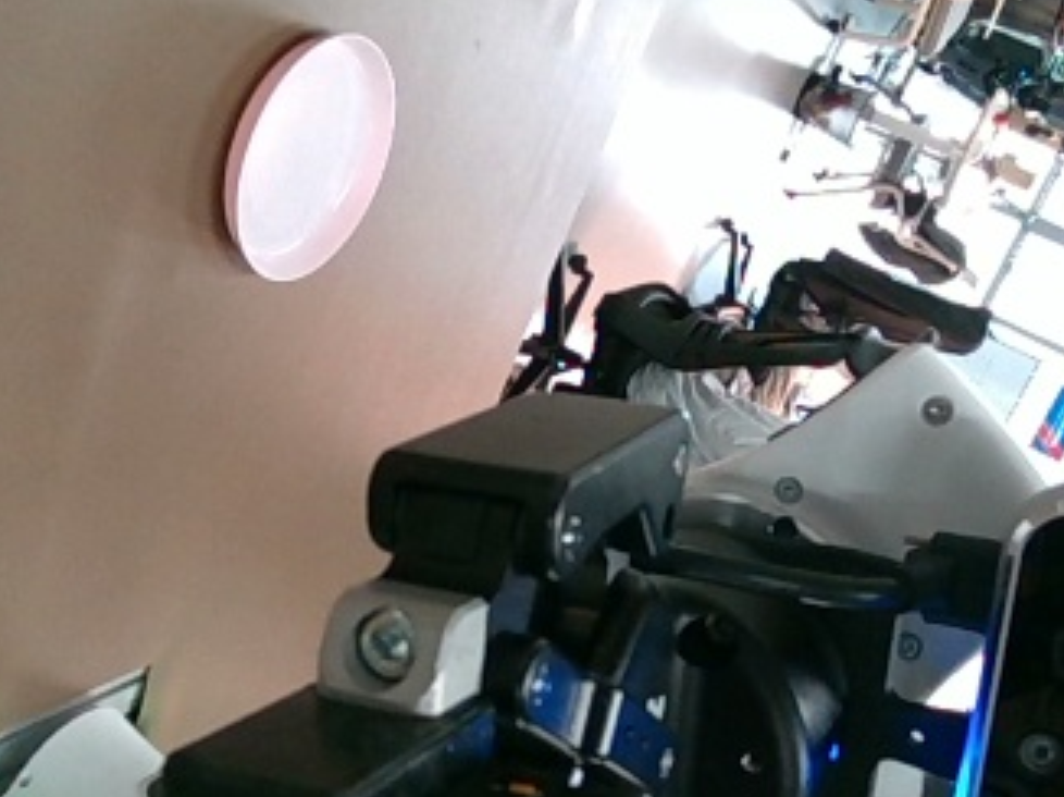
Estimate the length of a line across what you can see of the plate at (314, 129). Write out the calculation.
Physical span ≈ 18.2 cm
Opposite edges: (269, 274), (349, 33)
Span in the image = √((349 − 269)² + (274 − 33)²) = 254 px
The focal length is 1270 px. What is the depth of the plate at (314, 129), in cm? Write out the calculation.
Depth = focal length × physical span ÷ span in the image = 1270 × 18.2 ÷ 254 = 91.0 cm
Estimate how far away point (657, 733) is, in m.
0.208
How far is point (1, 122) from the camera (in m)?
0.662
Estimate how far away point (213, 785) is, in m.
0.128
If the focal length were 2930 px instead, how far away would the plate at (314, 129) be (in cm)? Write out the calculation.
Depth = focal length × physical span ÷ span in the image = 2930 × 18.2 ÷ 254 = 209.9 cm
